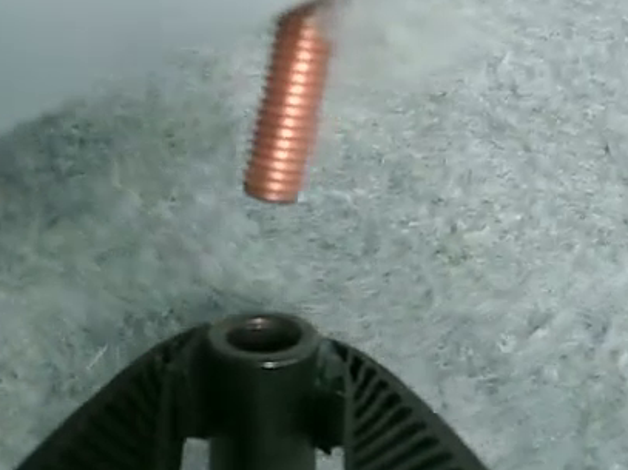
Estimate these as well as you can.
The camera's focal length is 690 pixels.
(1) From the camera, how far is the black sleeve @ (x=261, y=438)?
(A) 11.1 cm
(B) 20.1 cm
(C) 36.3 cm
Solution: (A) 11.1 cm
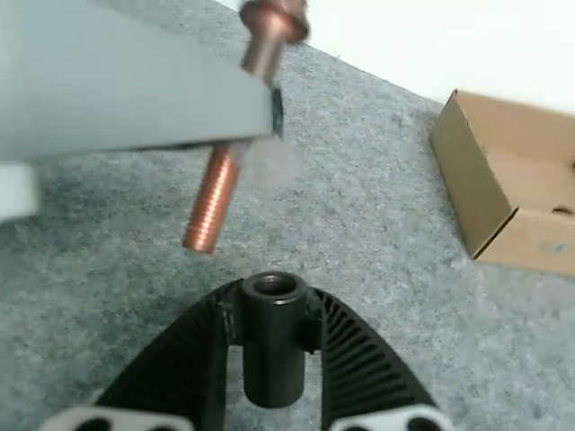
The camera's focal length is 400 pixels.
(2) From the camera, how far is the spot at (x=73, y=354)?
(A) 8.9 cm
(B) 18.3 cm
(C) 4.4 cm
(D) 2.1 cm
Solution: (B) 18.3 cm
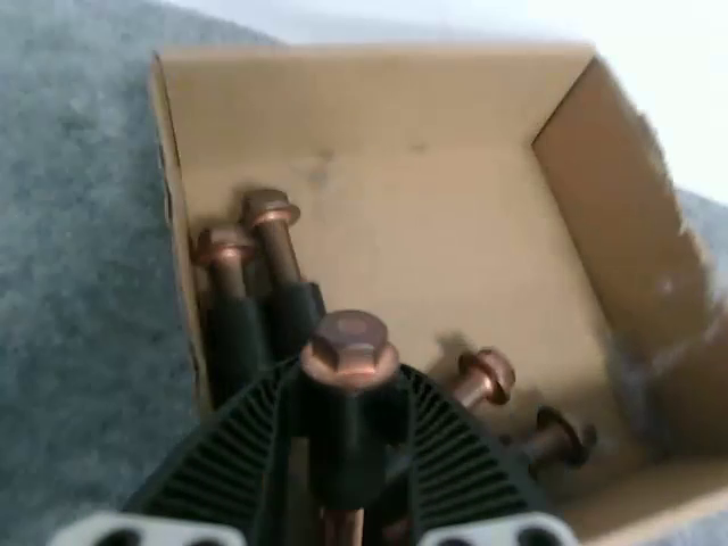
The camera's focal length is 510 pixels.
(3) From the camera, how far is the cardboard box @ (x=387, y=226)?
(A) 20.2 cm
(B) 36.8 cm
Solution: (A) 20.2 cm
